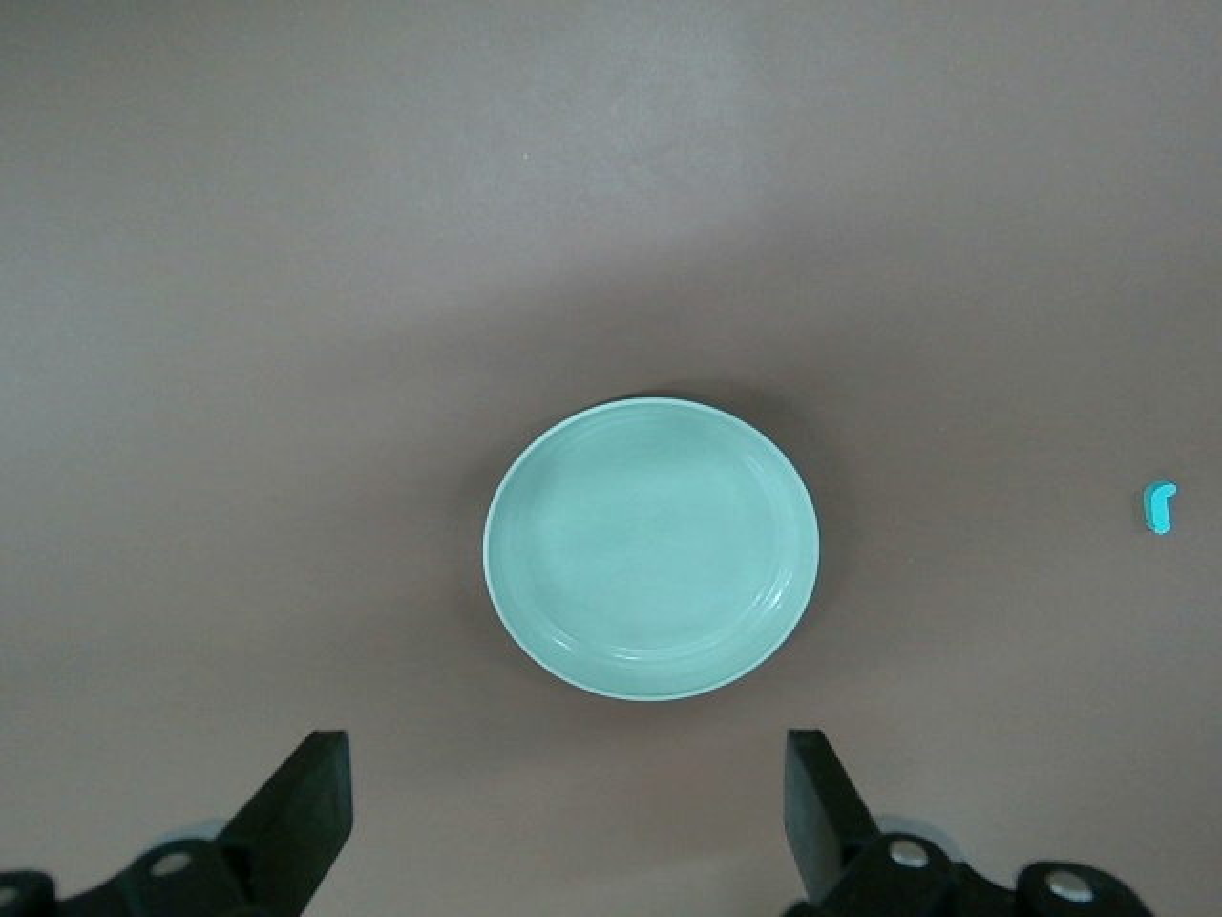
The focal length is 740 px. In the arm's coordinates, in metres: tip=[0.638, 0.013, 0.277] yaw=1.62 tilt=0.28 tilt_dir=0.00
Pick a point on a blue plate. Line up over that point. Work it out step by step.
Blue plate: at (652, 535)
Where the gripper would land: (603, 408)
Offset right in the picture ≈ 0.027 m
Offset up in the picture ≈ -0.085 m
Picture right, in the arm's axes = (cos(yaw), sin(yaw)) = (cos(1.62), sin(1.62)) = (-0.049, 0.999)
Picture up, in the arm's axes = (-sin(yaw), cos(yaw)) = (-0.999, -0.049)
Move = offset right × picture right + offset up × picture up = 0.027 × (-0.049, 0.999) + (-0.085) × (-0.999, -0.049) = (0.084, 0.031) m
New position = tip + move = (0.638, 0.013) + (0.084, 0.031) = (0.722, 0.044) m
Length of the move = √(0.084² + 0.031²) = 0.090 m
Lined up before the move (within 0.02 m)? 0.090 ≥ 0.02, so no
